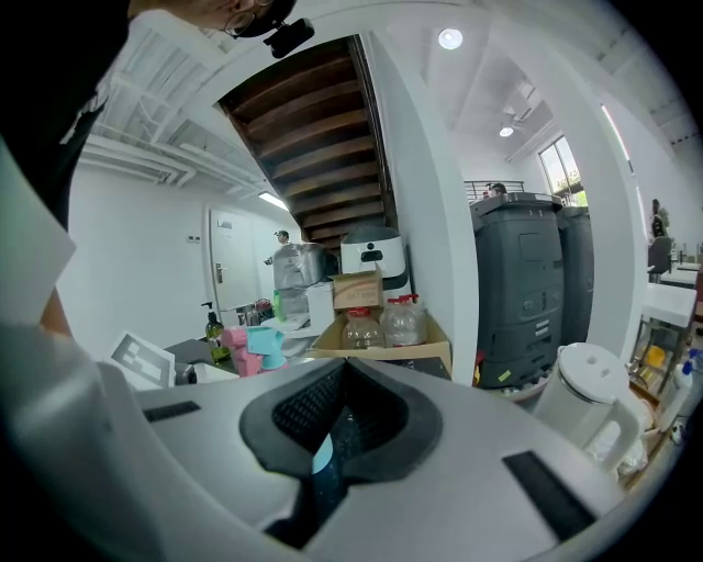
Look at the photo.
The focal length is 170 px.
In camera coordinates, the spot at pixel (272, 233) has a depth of 345.7 cm.
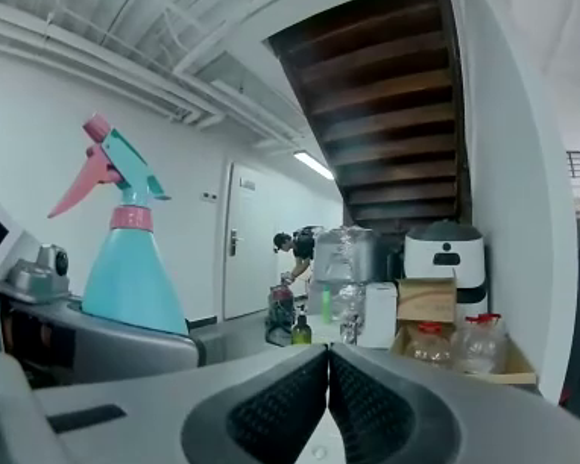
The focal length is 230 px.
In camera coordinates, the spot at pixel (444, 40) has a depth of 101.7 cm.
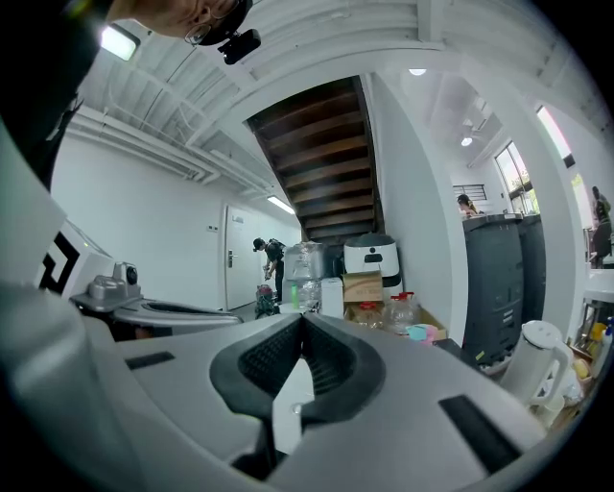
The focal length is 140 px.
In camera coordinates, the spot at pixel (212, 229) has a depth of 225.6 cm.
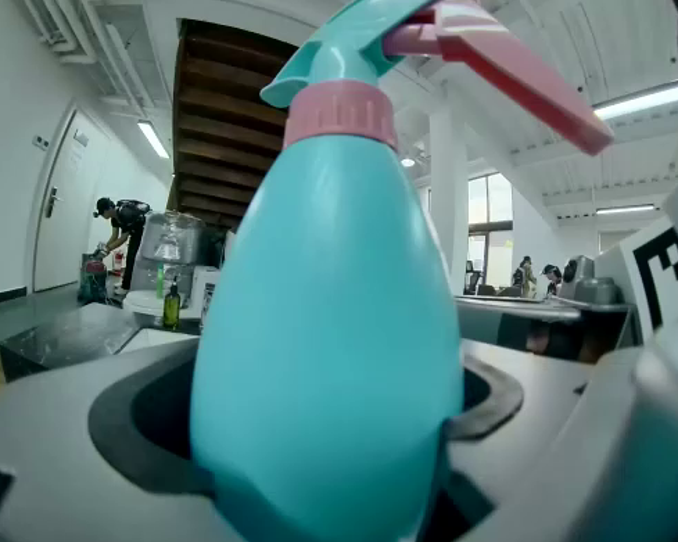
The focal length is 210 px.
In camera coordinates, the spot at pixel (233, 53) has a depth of 96.9 cm.
